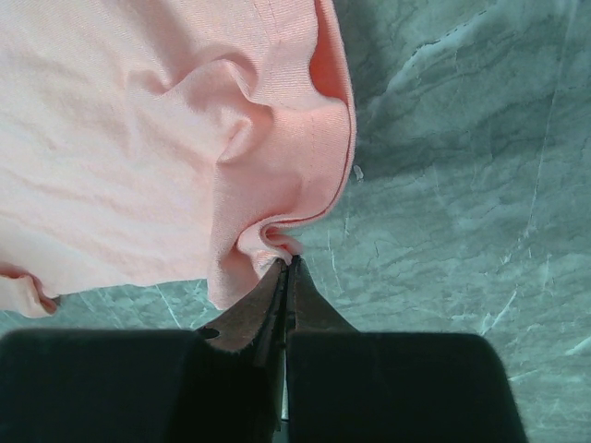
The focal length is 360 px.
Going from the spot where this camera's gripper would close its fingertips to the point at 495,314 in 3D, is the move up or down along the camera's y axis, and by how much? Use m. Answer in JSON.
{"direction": "down", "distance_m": 0.032}

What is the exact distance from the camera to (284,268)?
0.127 metres

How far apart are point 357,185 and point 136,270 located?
19.1cm

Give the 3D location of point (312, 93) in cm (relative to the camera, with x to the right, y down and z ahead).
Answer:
(0.4, -4.7, 13.6)

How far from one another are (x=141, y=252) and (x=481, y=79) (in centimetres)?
22.8

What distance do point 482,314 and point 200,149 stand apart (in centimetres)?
17.1

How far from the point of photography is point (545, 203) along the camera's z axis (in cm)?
14.4

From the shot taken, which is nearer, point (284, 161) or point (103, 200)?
point (284, 161)

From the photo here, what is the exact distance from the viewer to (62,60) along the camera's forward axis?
0.542 feet

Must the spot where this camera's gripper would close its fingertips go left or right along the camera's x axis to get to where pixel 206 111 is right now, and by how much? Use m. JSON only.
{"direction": "left", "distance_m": 0.036}

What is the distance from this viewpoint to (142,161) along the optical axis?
7.51 inches

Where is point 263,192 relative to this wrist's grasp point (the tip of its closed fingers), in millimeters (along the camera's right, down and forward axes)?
(-12, -31, 16)

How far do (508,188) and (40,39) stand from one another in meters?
0.212

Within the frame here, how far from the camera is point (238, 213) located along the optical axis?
16.6 centimetres

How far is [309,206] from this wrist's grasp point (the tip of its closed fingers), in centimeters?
2.8

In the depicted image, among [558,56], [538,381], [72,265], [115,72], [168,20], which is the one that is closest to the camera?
[558,56]

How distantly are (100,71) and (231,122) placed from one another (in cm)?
6.6

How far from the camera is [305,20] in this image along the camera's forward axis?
123 mm

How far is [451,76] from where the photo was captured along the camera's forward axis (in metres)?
0.124

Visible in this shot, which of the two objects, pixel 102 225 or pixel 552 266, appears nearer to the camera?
pixel 552 266

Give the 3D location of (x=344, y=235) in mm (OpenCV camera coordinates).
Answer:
(22, 8, 188)

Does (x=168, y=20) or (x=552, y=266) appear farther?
(x=552, y=266)

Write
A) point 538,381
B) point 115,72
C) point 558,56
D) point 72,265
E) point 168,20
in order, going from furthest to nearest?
point 72,265 > point 538,381 > point 115,72 > point 168,20 > point 558,56

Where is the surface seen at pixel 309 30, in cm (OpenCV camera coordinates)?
(0.2, -6.5, 12.4)

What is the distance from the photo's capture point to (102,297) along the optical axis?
330mm

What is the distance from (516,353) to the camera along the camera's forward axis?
20.9 centimetres

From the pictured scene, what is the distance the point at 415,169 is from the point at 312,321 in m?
0.094
